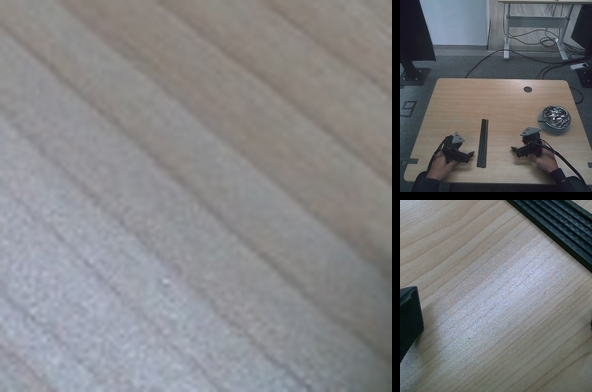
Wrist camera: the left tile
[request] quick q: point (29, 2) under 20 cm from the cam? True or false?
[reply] True.
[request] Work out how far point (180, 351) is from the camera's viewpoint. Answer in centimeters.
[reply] 10.0 cm.
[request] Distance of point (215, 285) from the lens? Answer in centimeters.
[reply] 10.4 cm.
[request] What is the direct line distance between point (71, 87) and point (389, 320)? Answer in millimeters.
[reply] 47 mm.
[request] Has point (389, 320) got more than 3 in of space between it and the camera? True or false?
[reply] True.
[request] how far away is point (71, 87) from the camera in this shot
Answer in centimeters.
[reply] 11.1 cm.
